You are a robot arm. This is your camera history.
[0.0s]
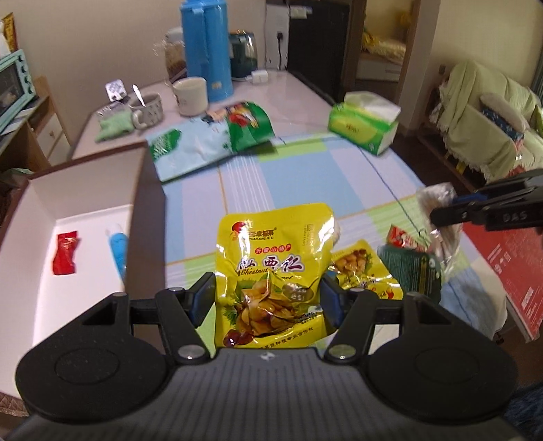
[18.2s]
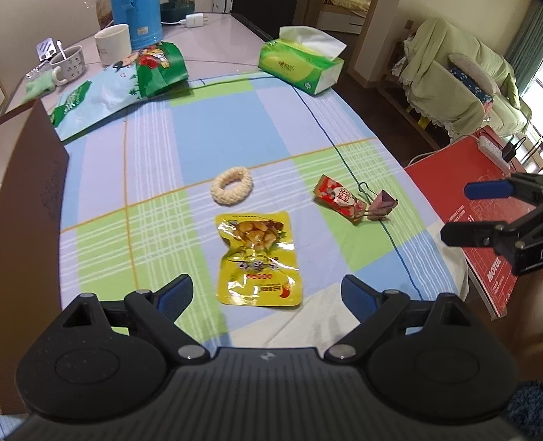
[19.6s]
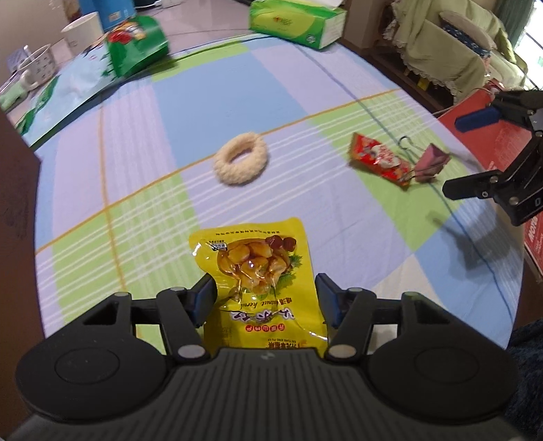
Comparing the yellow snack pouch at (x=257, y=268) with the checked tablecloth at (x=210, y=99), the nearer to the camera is the yellow snack pouch.
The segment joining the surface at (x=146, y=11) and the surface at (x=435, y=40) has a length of 169 cm.
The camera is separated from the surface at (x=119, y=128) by 24 cm.
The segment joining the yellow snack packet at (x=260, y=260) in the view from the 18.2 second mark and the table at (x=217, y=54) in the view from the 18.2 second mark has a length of 48 cm.
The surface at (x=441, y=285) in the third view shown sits 18 cm from the camera.
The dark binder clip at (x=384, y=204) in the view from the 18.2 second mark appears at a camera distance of 28 cm.
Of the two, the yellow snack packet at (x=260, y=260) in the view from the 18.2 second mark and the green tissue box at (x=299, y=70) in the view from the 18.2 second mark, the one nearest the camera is the yellow snack packet.
